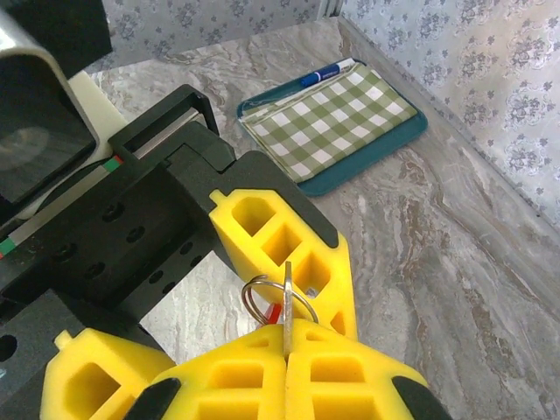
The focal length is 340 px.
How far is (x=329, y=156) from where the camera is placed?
0.560 meters

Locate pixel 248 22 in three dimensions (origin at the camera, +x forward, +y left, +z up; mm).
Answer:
(753, 73, 418)

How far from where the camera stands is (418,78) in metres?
0.702

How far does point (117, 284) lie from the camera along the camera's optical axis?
12.1 cm

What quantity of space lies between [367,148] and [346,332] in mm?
521

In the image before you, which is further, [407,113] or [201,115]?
[407,113]

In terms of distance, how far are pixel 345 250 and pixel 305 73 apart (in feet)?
2.084

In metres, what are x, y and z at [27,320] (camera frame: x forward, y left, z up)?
(0.084, 0.063, -0.027)

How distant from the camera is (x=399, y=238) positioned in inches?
20.22

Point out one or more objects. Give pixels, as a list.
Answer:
- ring (248, 296)

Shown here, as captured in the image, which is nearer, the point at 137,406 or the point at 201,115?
the point at 137,406

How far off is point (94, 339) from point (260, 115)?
54.0cm

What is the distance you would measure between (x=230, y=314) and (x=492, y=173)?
515 mm

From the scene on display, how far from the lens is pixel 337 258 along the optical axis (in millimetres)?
101

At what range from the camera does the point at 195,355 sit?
39.8cm

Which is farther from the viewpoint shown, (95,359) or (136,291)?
(136,291)

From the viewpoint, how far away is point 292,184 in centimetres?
10.5

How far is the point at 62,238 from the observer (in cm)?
9.1
